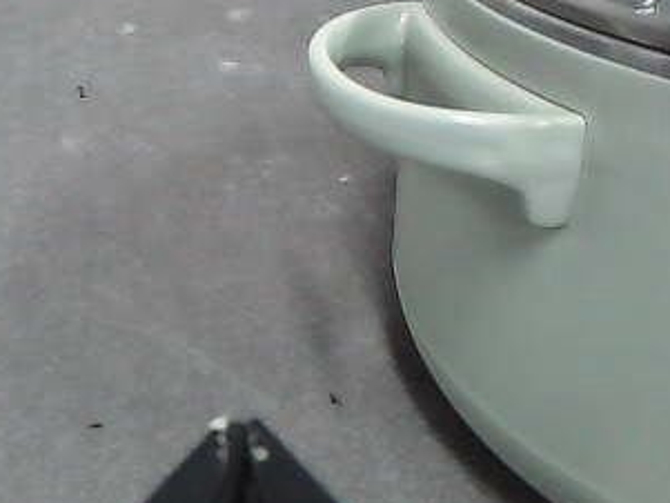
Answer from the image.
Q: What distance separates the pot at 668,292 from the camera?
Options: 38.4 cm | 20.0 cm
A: 20.0 cm
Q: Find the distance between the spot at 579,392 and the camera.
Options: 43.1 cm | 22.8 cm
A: 22.8 cm
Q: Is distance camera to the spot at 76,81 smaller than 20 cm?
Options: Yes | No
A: No
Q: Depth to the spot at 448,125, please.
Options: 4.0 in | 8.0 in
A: 8.0 in
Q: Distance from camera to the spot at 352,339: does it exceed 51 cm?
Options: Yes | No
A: No
